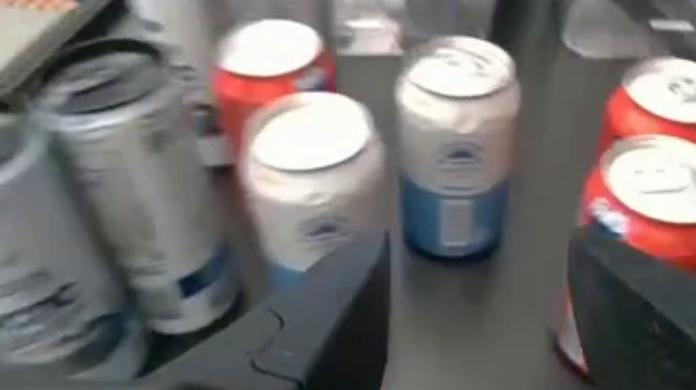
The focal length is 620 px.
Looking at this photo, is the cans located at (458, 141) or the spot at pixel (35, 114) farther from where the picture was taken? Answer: The cans located at (458, 141)
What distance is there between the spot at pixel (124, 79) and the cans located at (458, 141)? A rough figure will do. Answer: 6 inches
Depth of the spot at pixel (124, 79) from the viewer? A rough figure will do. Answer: 11 inches
